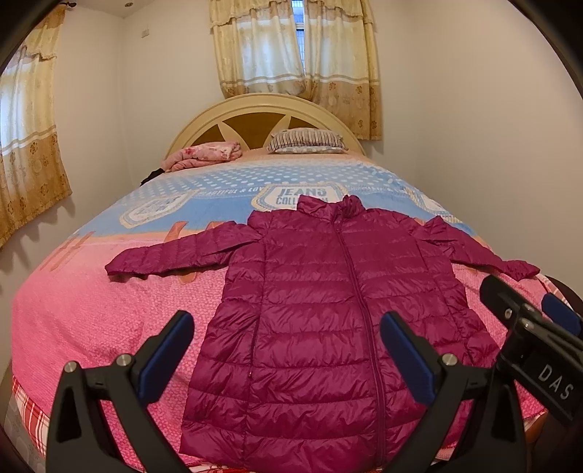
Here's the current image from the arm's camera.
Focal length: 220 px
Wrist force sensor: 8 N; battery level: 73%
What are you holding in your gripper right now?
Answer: I don't appear to be holding anything; my black fingers are spread open.
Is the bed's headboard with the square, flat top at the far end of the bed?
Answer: The headboard is at the far end of the bed, but its top is arched, not square and flat.
Tell me how far into the scene point (x=367, y=217) sits, measured from the camera. Round it.
Answer: 52 cm
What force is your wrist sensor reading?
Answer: My wrist force sensor reads 8 N.
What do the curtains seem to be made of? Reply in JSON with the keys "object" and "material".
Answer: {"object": "curtains", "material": "fabric"}
In terms of distance to the camera, which is greater: the flat magenta jacket at (x=328, y=309) or point (x=268, y=396)?
Answer: The flat magenta jacket at (x=328, y=309)
In three-dimensional space, how far apart are point (x=367, y=217) and the flat magenta jacket at (x=328, y=309)? Round it.
Answer: 32 cm
Depth reading at the pillow at (x=306, y=141)? Round it.
Answer: 145 cm
